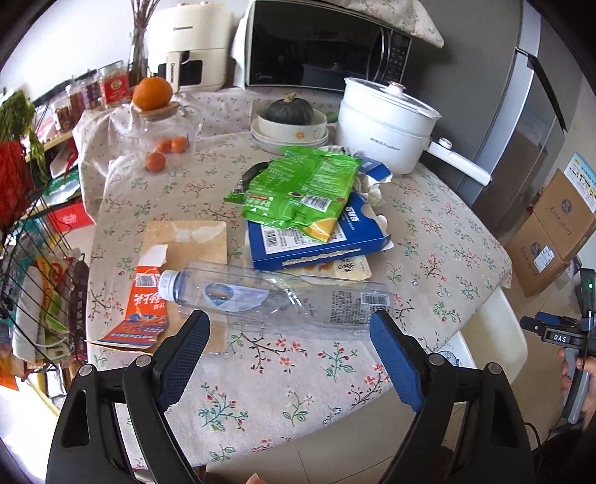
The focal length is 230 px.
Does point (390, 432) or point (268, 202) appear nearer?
point (268, 202)

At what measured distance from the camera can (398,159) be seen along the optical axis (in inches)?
16.71

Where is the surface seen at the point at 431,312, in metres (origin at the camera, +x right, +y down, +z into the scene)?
(0.188, 0.082, 0.258)

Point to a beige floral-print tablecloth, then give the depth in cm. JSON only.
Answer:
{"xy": [428, 238], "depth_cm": 35.3}

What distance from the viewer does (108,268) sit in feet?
0.782

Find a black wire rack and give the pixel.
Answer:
(34, 260)

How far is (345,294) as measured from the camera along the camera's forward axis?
0.198 m

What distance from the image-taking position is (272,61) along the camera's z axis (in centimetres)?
40.4

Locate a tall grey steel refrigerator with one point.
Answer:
(521,111)

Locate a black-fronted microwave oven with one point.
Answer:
(324,44)

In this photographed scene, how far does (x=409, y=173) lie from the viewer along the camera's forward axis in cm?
50.2

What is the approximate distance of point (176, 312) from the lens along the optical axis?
0.730 feet

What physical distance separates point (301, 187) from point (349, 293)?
16.4 centimetres

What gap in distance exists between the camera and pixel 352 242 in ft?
0.846

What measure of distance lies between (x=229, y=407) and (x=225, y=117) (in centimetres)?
61.7

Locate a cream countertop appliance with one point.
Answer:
(186,44)

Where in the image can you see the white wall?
(75,34)

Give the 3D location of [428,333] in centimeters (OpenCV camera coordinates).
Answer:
(17.4, 10.4, 23.8)

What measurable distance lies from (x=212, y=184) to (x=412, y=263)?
1.154 ft

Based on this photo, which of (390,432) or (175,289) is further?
(390,432)

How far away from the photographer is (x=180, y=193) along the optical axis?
34.7cm

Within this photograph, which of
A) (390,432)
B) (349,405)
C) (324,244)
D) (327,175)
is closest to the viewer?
(349,405)

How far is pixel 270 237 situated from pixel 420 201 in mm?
352
